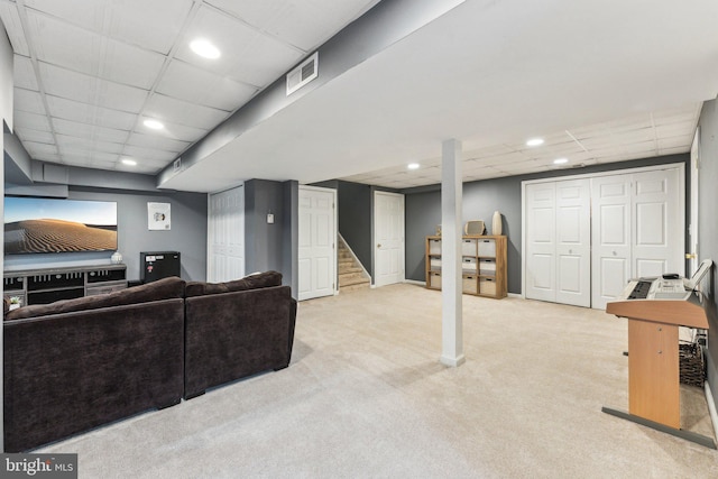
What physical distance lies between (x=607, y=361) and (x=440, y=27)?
3.39m

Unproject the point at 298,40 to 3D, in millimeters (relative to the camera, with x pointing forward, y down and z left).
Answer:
(1831, -1175, 355)

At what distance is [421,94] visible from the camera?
6.60ft

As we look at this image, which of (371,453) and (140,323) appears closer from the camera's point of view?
(371,453)

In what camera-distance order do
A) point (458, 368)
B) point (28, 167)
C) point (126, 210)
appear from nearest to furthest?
point (458, 368), point (28, 167), point (126, 210)

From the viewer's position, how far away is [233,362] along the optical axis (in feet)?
8.43

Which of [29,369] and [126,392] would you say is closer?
[29,369]

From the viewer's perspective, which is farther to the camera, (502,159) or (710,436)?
(502,159)

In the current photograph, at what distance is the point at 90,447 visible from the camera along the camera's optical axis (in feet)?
6.04

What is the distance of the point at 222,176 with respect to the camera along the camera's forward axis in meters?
4.81

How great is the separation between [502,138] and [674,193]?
3377 millimetres

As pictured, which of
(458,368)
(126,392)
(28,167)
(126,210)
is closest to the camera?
(126,392)

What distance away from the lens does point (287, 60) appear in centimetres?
204

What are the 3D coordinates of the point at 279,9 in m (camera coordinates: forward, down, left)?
(1.57, -1.17, 0.40)

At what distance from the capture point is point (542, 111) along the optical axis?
7.57ft

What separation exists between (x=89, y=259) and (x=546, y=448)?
7.02 metres

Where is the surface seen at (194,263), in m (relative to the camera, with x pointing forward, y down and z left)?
(6.59, 0.50, 3.50)

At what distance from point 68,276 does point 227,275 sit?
2.38m

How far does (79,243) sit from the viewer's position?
5.36 metres

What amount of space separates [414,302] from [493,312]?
4.34ft

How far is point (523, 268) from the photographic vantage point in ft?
19.1

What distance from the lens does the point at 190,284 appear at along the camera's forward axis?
2.43 meters

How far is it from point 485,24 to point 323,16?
0.82 meters
